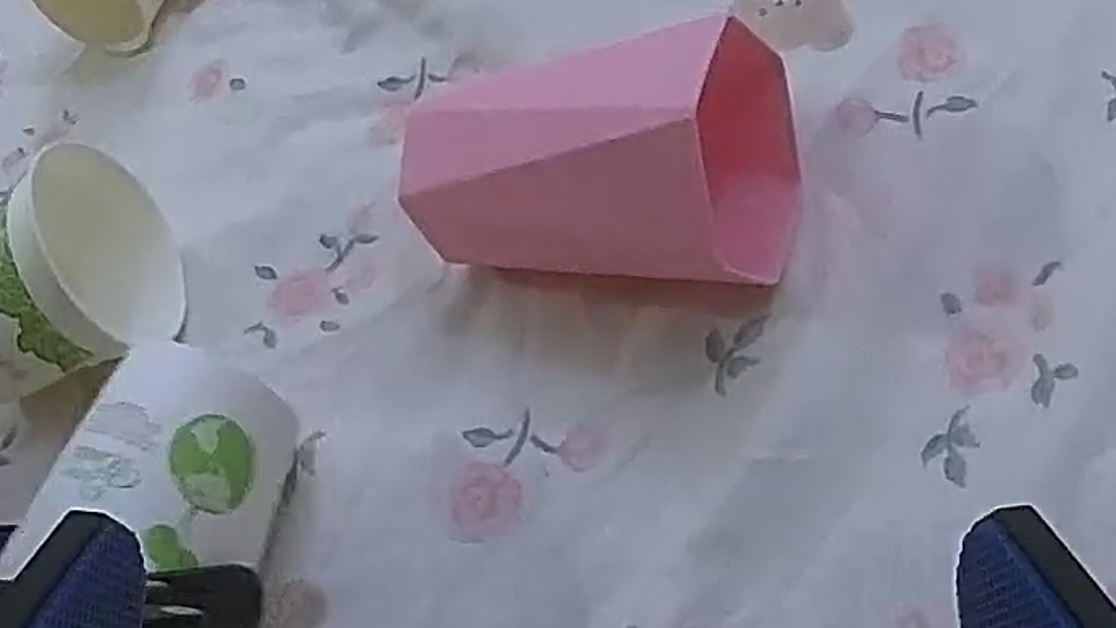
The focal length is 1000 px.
Actual length of the pink faceted cup, please.
A) 3 cm
B) 1 cm
C) 11 cm
D) 5 cm

C

Could a parallel gripper set to 2.9 cm close around the pink faceted cup?
A) Yes
B) No

B

How far back from the lens is the sheet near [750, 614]?
A) 41 cm
B) 11 cm
C) 78 cm
D) 21 cm

D

